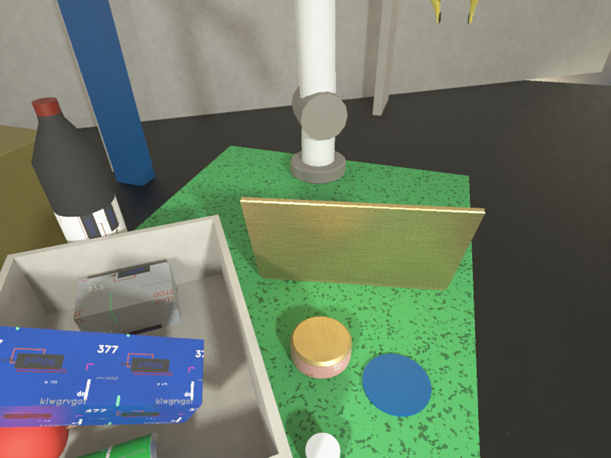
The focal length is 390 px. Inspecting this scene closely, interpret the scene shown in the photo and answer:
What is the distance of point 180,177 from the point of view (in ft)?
8.19

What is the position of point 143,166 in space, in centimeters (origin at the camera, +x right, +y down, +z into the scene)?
(-98.2, -37.9, 237.9)

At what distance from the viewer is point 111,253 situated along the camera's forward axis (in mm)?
599

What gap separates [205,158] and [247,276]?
2.19 m

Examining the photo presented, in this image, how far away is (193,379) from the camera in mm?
382

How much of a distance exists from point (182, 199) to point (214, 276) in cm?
29.5

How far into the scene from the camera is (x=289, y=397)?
505 mm

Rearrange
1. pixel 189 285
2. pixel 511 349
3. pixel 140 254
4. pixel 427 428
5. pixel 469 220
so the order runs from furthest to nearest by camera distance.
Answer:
pixel 511 349 → pixel 189 285 → pixel 140 254 → pixel 469 220 → pixel 427 428

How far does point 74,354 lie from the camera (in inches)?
13.75

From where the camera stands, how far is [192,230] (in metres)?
0.62

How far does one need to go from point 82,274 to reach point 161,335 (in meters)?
0.16

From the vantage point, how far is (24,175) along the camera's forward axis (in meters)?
1.42

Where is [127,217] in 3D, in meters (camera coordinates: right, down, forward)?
(-0.964, -0.060, 2.125)

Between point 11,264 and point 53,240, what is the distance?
121.5cm

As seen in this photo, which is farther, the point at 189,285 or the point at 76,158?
the point at 189,285

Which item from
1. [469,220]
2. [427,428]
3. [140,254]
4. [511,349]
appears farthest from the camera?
[511,349]

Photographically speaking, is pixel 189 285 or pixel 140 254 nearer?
pixel 140 254

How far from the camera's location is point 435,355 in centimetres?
55.4

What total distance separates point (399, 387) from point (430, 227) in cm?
21.4

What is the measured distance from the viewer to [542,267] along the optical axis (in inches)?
69.24

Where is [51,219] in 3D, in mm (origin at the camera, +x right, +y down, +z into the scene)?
(-1015, -38, 1564)

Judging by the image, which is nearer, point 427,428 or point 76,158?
point 427,428

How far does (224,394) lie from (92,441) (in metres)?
0.16
